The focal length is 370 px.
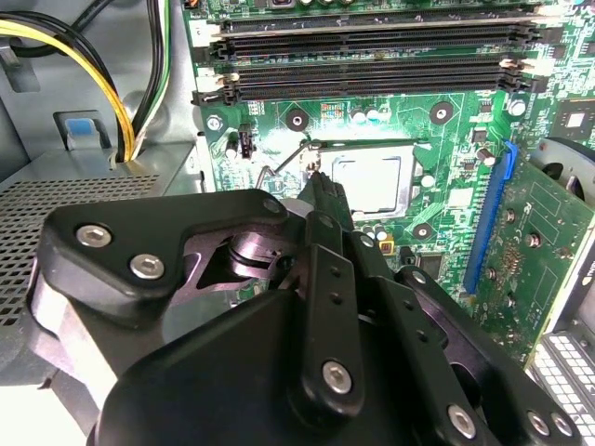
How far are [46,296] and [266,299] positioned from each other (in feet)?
0.144

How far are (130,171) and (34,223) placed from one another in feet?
0.162

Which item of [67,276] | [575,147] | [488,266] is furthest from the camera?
[488,266]

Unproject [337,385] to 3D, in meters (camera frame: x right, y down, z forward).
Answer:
(0.007, 0.028, 0.062)

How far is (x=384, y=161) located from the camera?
201mm

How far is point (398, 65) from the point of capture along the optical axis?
0.579 ft

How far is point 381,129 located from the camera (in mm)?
196

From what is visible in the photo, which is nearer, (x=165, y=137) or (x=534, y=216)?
(x=534, y=216)

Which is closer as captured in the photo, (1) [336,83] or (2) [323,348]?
(2) [323,348]

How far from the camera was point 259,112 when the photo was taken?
192 millimetres

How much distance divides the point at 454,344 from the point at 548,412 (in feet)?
0.083

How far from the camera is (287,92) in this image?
18.3 cm

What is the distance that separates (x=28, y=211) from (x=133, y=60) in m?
0.089

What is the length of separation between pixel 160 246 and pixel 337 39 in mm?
134

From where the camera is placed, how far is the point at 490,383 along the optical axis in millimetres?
90

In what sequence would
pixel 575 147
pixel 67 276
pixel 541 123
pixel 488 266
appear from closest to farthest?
pixel 67 276 < pixel 575 147 < pixel 541 123 < pixel 488 266

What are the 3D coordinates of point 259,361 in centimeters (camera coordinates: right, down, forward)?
(-0.7, 2.6, 6.8)

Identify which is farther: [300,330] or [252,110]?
[252,110]

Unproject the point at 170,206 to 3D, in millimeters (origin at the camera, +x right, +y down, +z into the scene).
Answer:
(-31, -3, 90)

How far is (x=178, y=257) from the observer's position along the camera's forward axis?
7.7cm

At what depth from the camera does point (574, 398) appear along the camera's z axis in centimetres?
22.9

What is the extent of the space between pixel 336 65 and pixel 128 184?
0.369ft

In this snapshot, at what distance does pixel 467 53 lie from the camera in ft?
0.575
